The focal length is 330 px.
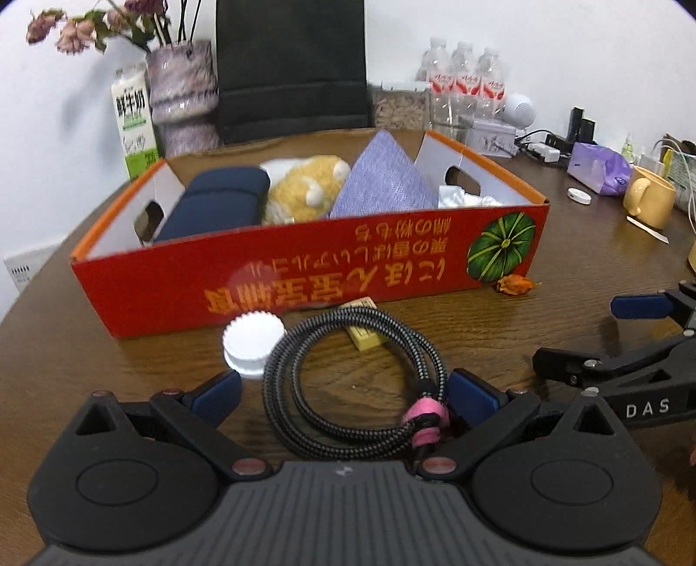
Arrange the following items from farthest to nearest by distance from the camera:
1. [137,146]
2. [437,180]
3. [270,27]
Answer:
[137,146]
[270,27]
[437,180]

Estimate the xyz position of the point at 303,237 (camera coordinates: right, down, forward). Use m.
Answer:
(-0.023, -0.029, 0.173)

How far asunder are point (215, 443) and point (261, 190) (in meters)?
0.21

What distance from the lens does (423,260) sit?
202 mm

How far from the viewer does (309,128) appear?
512 millimetres

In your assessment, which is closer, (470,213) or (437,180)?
(470,213)

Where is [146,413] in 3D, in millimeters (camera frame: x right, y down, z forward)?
(-62, 38, 82)

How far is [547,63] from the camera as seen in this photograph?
519 mm

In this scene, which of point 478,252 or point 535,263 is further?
point 535,263

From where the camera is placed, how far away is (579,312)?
21.1 cm

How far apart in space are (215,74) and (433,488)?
25.84 inches

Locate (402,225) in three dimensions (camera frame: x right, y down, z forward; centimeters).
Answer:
(3.2, -3.7, 18.1)

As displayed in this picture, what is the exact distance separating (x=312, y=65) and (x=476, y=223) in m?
0.44

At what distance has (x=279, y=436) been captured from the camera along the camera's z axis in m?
0.14

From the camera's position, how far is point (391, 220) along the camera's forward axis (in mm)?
177

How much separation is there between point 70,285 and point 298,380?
288 millimetres

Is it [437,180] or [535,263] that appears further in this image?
[437,180]

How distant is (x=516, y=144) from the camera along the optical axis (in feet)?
1.95

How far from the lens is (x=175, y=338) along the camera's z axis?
0.655 feet

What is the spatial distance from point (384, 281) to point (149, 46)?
59.9cm

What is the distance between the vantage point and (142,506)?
40 millimetres

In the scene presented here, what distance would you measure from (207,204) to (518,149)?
2.139 feet

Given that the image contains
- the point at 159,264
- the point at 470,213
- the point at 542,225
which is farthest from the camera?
the point at 542,225
